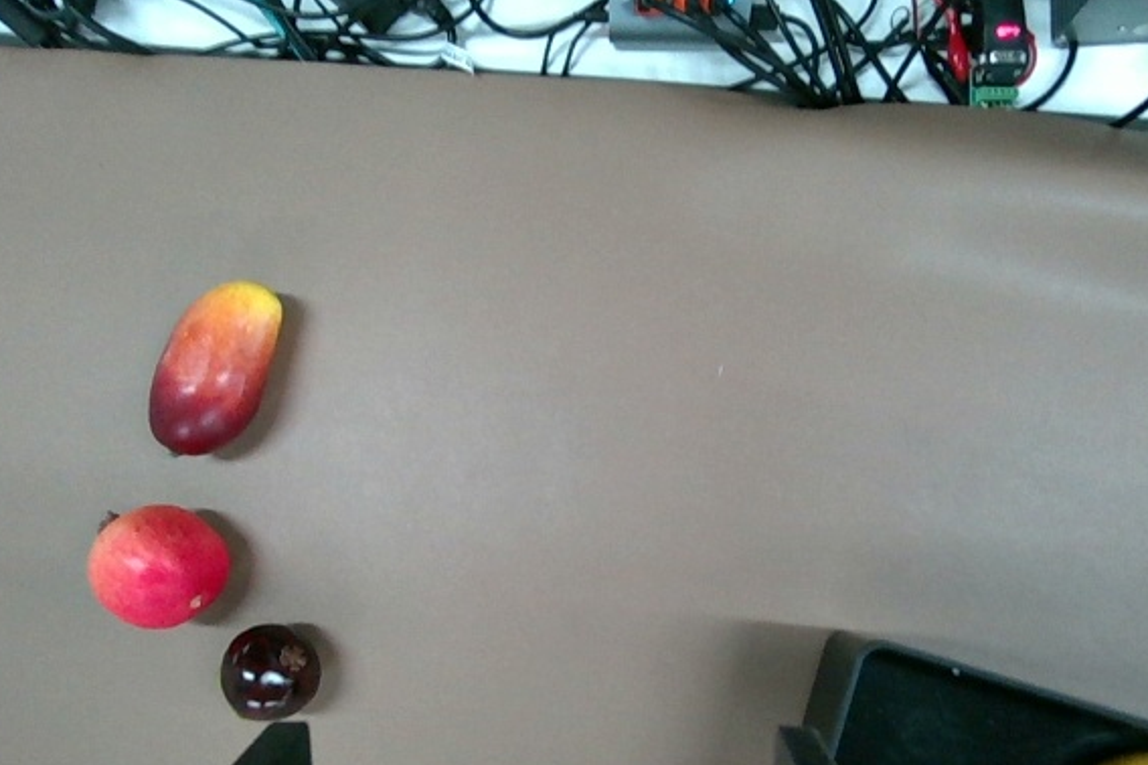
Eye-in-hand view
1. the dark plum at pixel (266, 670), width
Looks like 5.8 centimeters.
